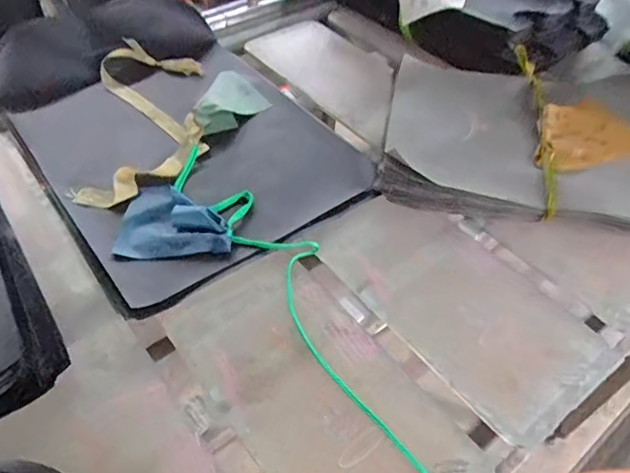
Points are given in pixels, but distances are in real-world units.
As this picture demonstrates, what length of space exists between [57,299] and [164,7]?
2.232ft

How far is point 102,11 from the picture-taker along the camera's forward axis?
1058mm

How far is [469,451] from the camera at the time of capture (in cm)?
52.2

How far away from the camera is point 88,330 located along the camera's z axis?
1.959 feet

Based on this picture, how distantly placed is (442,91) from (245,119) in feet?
1.158

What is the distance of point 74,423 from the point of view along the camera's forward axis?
1.747 feet

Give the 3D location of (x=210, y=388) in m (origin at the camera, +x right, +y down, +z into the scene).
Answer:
(-0.117, 0.171, 0.570)

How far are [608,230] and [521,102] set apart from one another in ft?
0.917

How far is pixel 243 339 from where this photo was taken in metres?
0.609

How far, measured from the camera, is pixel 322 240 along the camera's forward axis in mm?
694

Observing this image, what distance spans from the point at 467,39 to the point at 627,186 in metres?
0.405

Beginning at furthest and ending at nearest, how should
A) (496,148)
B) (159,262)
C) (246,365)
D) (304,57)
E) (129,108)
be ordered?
(304,57)
(129,108)
(496,148)
(159,262)
(246,365)

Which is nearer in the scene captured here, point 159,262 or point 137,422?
point 137,422

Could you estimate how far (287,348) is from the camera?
59.9 cm

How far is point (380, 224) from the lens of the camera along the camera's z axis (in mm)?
720

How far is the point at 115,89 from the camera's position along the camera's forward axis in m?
0.923

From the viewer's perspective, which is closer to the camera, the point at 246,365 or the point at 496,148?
the point at 246,365

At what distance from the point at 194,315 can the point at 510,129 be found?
55.8 cm

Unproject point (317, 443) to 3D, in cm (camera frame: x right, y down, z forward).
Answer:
(0.2, 21.5, 52.7)

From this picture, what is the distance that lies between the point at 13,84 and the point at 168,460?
68.7cm

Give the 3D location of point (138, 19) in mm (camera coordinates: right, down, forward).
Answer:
(-368, -451, 1058)

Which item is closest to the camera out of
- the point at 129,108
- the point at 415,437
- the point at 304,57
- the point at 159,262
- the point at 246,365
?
the point at 415,437

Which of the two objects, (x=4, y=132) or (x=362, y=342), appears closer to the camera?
(x=362, y=342)
